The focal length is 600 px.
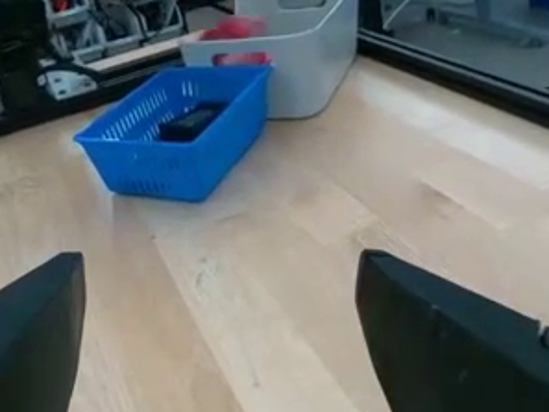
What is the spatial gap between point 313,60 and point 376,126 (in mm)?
78

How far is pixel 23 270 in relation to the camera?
1.312ft

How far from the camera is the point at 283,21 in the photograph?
70.1cm

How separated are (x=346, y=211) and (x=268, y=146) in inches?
4.87

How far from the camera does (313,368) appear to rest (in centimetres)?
30.4

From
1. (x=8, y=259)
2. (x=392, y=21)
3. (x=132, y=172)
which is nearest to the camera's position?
(x=8, y=259)

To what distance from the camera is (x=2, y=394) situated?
0.064m

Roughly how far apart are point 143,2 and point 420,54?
178.1cm

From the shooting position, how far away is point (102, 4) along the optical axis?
218.9 cm

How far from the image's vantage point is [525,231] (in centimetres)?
37.7

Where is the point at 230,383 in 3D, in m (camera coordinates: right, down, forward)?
(-0.023, 0.087, 0.300)

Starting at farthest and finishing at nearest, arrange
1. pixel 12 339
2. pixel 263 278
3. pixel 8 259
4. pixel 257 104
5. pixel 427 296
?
pixel 257 104 → pixel 8 259 → pixel 263 278 → pixel 427 296 → pixel 12 339

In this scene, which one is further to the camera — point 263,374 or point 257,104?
point 257,104

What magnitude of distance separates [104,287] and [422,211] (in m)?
0.210

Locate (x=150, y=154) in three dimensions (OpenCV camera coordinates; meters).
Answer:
(-0.091, -0.038, 0.430)

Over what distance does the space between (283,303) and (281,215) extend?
0.294 feet

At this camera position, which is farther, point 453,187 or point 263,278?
point 453,187

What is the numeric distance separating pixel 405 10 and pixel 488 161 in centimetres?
329.2

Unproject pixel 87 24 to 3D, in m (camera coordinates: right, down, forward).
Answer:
(-0.699, -0.682, 2.133)

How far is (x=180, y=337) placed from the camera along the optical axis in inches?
13.02

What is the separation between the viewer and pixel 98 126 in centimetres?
47.0

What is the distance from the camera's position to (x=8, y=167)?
552 millimetres
